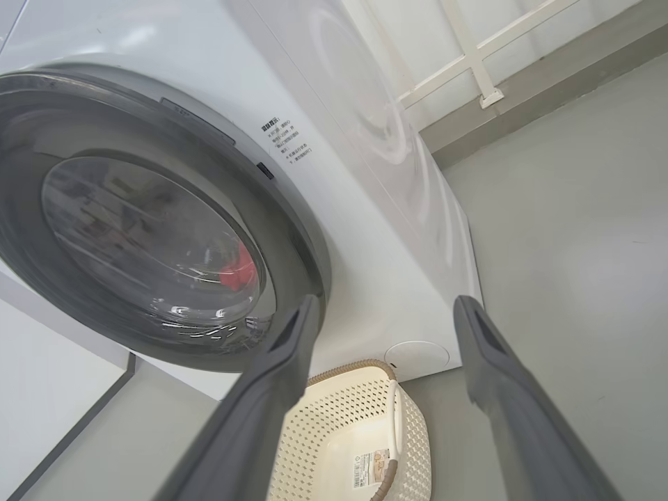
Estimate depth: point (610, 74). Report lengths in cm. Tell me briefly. Roughly 92.1cm from the viewpoint.
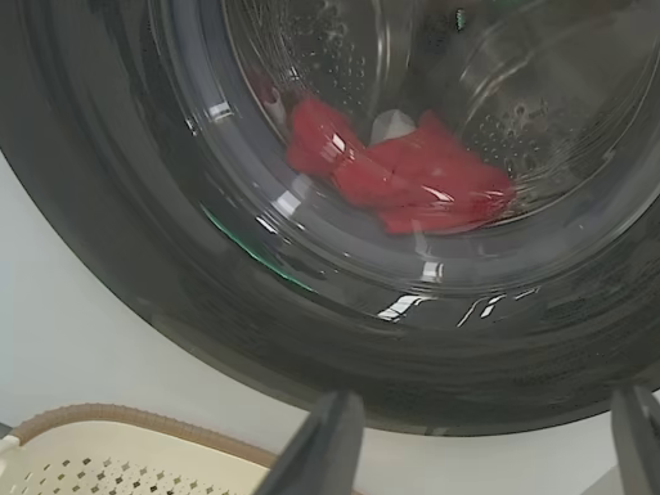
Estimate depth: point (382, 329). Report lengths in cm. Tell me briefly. Roughly 46.0cm from the viewpoint.
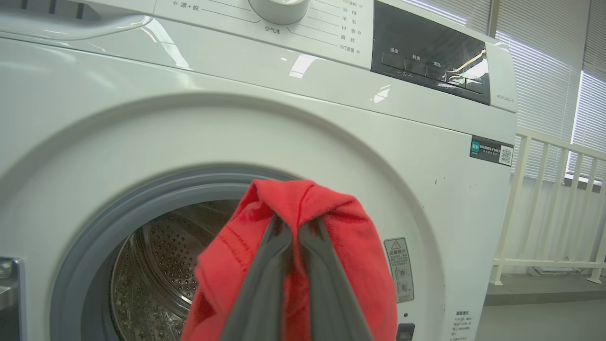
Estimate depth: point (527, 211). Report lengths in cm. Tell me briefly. Roughly 132.9cm from the viewpoint.
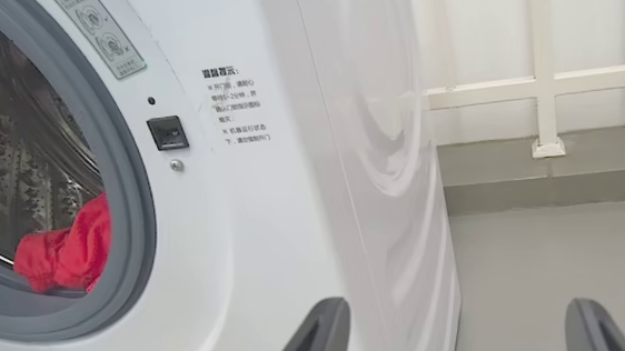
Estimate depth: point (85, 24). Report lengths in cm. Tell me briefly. Roughly 39.6cm from the viewpoint.
